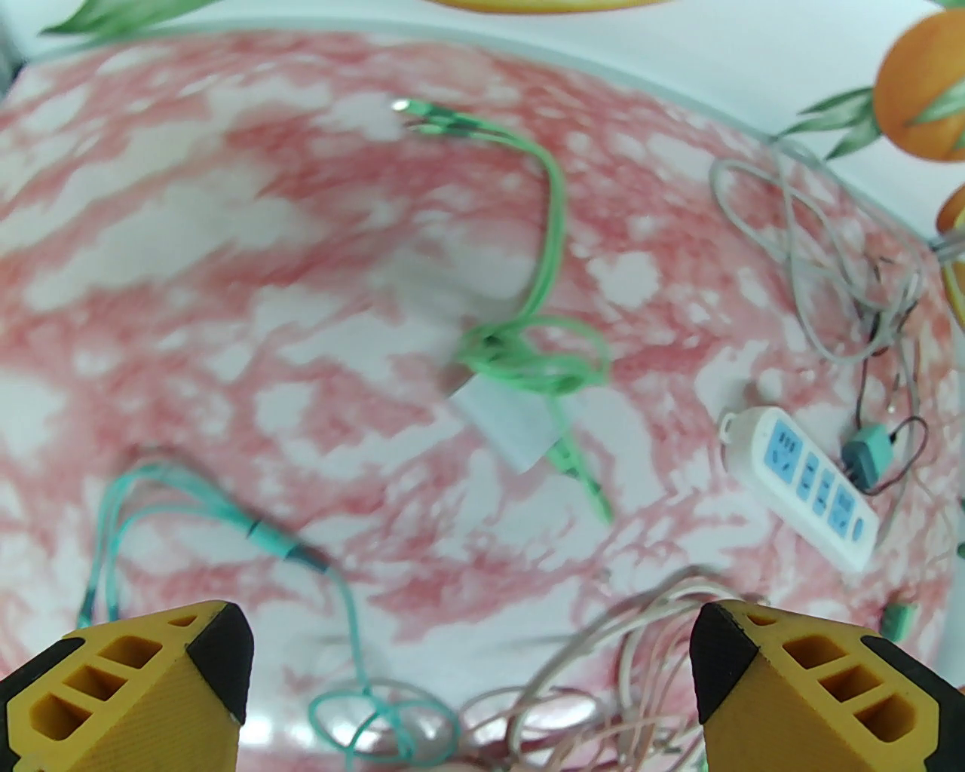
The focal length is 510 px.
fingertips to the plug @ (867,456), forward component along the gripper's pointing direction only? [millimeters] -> 173 millimeters from the fingertips.
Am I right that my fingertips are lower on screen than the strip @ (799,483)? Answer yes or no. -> Yes.
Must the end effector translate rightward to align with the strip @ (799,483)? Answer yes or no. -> yes
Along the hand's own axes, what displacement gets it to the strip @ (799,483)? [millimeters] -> The gripper should go 232 millimeters right, 101 millimeters down and 148 millimeters forward.
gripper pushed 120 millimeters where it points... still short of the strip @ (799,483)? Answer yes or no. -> yes
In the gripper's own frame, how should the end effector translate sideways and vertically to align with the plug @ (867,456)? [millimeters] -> The alignment correction needed for the plug @ (867,456) in the gripper's own frame is 336 millimeters right and 107 millimeters down.
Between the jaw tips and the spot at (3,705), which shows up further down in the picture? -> In the picture, the spot at (3,705) appears further down.
